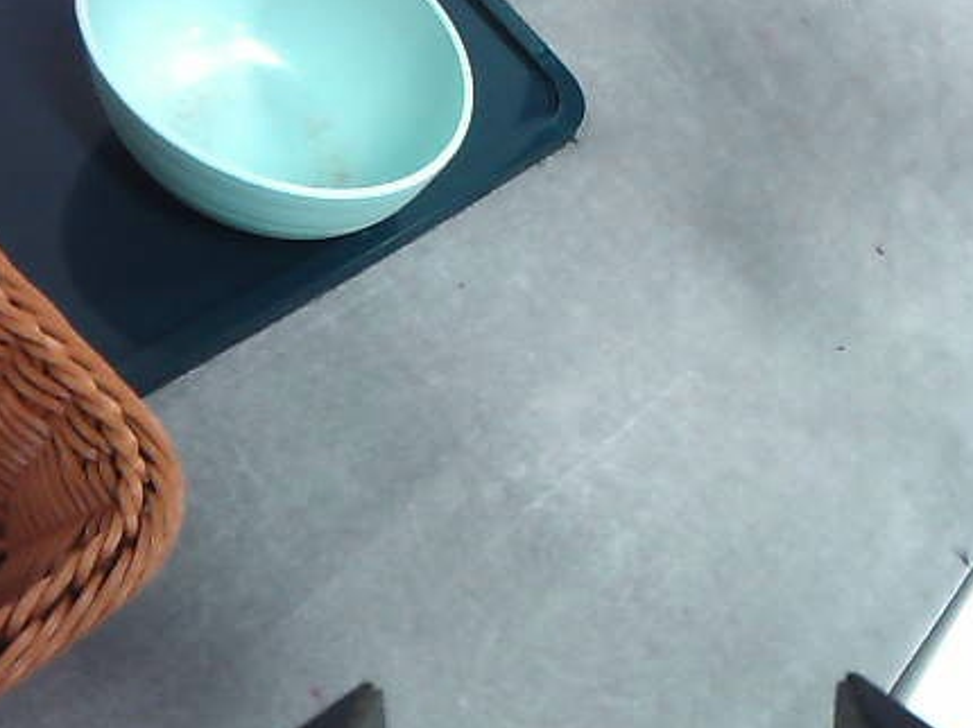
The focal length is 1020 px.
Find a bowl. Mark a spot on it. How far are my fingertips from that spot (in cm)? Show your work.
Where the fingertips would meet: at (622, 709), depth ≈ 12.3 cm
Bowl: at (283, 75), depth ≈ 38.3 cm
Ahead = object depth − fingertip depth = 38.3 − 12.3 = 26.0 cm
Right of the fingertips ≈ -12.3 cm
Down from the fingertips ≈ -17.3 cm
Total distance = √(ahead² + right² + down²) = √(26.0² + (-12.3)² + (-17.3)²) = 33.6 cm
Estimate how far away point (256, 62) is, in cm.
37.9
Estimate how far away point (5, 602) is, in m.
0.228
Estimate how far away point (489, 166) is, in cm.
41.5
